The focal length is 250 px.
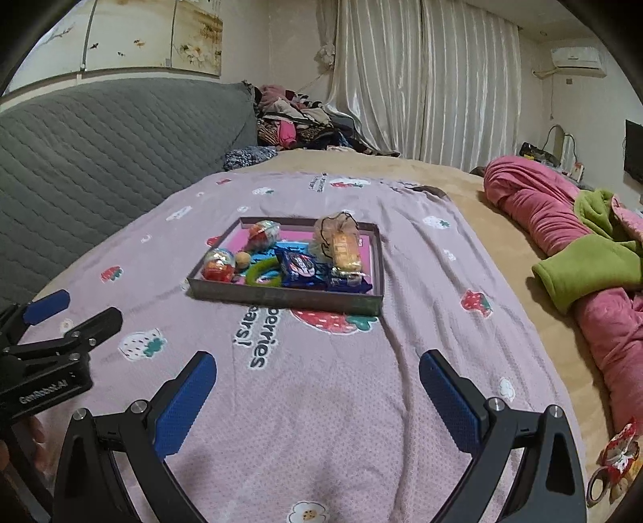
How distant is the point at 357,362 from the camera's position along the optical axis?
26.8 cm

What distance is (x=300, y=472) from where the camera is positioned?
0.16m

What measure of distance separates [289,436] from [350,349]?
0.422 ft

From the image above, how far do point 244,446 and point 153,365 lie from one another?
0.16 meters

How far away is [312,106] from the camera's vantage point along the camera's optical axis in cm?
205.7

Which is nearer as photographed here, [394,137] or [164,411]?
[164,411]

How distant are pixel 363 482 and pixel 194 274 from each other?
381 mm

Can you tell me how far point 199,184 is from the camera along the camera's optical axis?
842 mm

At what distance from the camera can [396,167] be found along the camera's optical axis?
1.18m

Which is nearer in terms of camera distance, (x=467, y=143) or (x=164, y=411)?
(x=164, y=411)

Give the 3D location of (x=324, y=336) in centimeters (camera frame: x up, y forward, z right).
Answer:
(-6.9, 30.5, 0.7)

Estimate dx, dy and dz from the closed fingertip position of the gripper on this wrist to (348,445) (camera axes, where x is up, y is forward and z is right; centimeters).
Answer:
(-11.2, 5.7, 2.5)

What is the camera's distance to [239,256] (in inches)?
16.20

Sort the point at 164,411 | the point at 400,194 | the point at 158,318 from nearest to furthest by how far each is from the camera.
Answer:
the point at 164,411 < the point at 158,318 < the point at 400,194

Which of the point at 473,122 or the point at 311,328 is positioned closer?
the point at 311,328

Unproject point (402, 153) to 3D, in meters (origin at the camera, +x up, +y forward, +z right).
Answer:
(1.381, 2.313, 0.896)

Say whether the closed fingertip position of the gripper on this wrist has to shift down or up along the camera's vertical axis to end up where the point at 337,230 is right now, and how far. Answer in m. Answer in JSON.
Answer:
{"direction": "up", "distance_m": 0.129}

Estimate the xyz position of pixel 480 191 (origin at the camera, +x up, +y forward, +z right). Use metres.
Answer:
(0.430, 0.943, 0.772)

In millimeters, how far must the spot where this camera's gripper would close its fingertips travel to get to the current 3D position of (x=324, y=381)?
136

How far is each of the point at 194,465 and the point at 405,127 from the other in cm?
287.7

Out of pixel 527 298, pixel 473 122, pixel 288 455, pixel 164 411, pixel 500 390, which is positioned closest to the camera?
pixel 164 411

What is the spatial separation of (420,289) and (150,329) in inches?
16.37

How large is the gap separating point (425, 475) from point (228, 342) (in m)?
0.27

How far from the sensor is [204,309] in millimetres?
344

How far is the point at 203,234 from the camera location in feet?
1.73

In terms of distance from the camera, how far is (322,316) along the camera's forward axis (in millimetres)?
339

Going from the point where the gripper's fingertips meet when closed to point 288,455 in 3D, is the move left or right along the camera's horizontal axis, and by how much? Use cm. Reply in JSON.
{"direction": "left", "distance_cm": 2.8}
